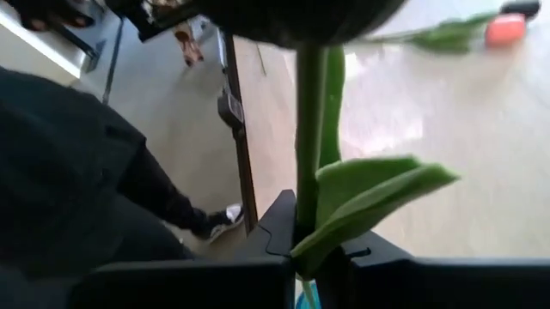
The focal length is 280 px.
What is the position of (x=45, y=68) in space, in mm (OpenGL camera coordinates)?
(-2218, 814, -2603)

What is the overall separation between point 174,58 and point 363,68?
83.89 inches

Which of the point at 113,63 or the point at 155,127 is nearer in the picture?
the point at 155,127

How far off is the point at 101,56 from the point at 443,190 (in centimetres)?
340.2

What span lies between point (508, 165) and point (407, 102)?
6.13 inches

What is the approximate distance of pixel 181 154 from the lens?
1.75 meters

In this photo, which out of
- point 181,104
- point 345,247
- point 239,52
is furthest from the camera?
point 181,104

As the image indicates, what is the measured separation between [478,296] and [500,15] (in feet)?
1.76

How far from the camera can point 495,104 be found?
38.5 cm

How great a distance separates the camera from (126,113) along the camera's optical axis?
2190mm

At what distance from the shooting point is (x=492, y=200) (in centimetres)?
33.4

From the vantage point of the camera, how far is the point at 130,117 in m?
2.15

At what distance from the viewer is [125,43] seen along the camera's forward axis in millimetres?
2759

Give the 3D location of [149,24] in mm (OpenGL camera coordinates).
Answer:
(-381, 380, -808)

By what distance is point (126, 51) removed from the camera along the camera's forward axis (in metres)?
2.69

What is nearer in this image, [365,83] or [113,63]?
[365,83]

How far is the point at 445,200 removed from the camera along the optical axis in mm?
353
